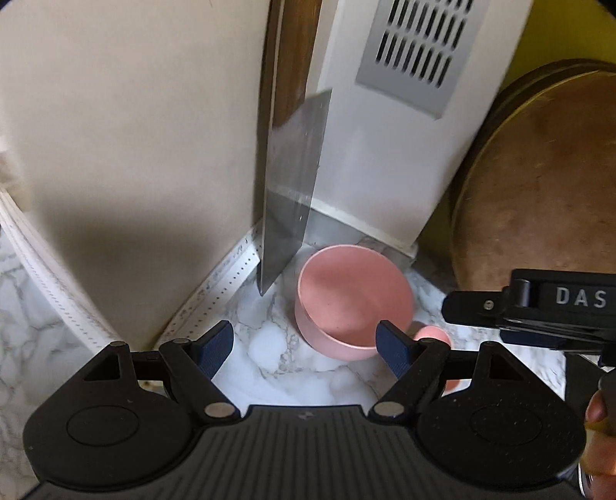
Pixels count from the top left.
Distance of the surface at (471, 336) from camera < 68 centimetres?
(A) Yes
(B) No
A
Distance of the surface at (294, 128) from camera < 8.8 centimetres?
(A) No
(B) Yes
A
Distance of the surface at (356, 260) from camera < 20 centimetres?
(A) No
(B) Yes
A
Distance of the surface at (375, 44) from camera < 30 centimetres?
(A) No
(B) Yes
B
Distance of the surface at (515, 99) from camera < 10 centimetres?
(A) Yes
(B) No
B
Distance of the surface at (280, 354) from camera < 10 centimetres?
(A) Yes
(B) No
B
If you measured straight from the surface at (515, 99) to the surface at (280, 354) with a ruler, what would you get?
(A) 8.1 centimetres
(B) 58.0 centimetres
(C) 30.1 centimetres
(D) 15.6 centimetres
C
